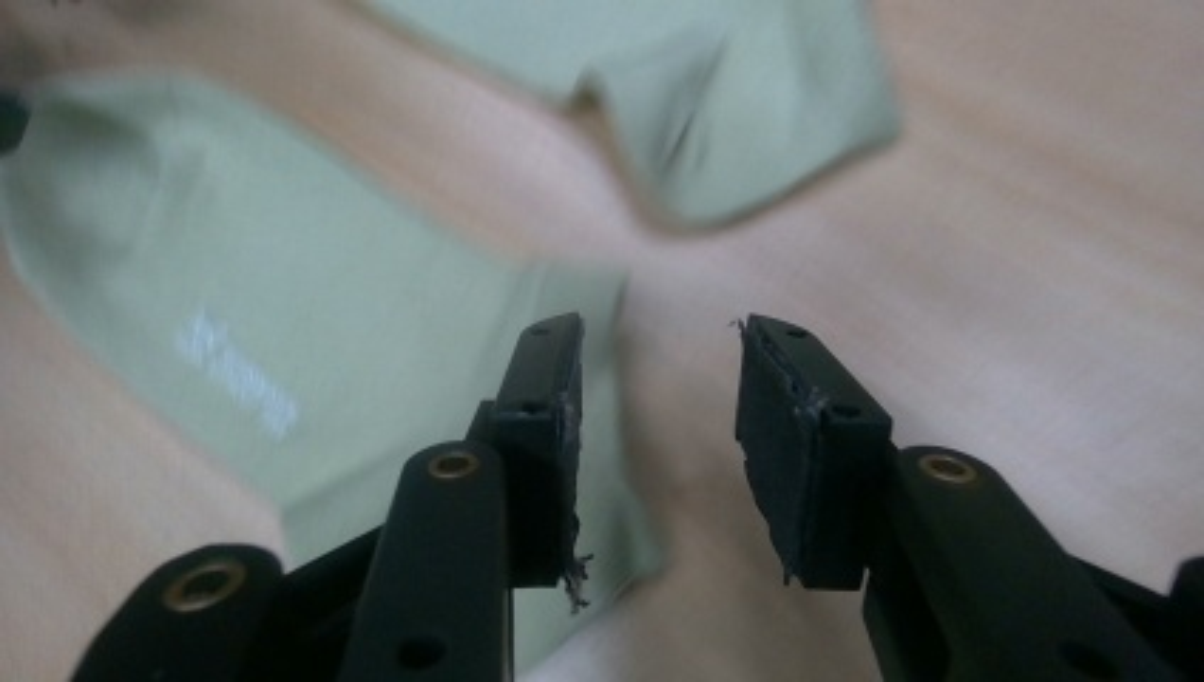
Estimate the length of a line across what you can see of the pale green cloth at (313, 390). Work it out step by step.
Actual span ≈ 7.9 cm
Edge pixels: (266, 493), (400, 205)
Span in pixels = √((400 - 266)² + (493 - 205)²) = 318 px
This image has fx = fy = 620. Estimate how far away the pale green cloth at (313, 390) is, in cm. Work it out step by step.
Distance from the camera = focal length × actual span / span in pixels = 620 × 7.9 / 318 = 15.4 cm
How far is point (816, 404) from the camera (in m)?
0.075
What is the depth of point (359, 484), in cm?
13.9
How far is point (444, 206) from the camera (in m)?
0.163
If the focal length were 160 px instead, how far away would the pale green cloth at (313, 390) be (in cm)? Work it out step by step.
Distance from the camera = focal length × actual span / span in pixels = 160 × 7.9 / 318 = 4.0 cm
